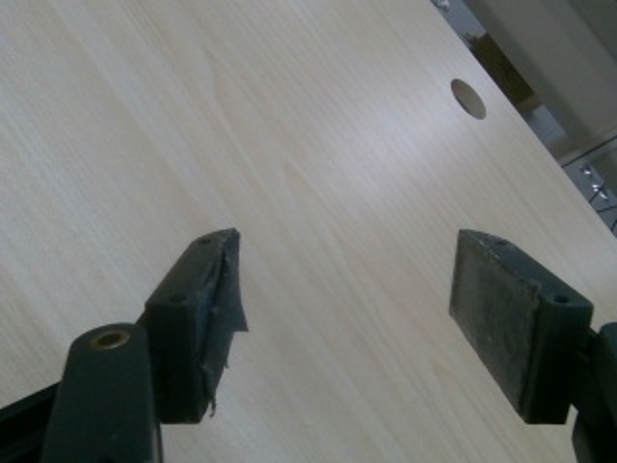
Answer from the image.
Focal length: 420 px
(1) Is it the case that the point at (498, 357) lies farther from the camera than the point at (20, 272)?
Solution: no
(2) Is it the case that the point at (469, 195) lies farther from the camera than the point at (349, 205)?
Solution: yes
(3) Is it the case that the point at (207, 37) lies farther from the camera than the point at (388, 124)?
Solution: no
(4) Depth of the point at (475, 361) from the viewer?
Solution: approximately 27 cm
